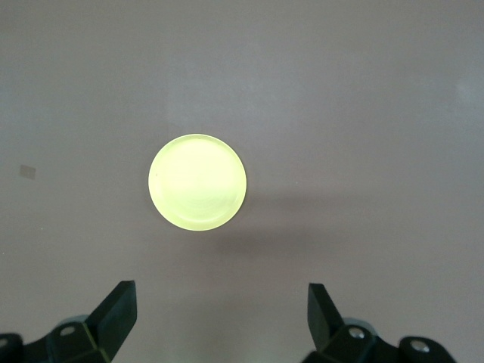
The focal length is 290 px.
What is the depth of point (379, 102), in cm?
55.3
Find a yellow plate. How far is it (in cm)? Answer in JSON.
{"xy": [197, 181], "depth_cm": 57.1}
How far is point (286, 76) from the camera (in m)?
0.548
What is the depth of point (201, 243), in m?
0.589
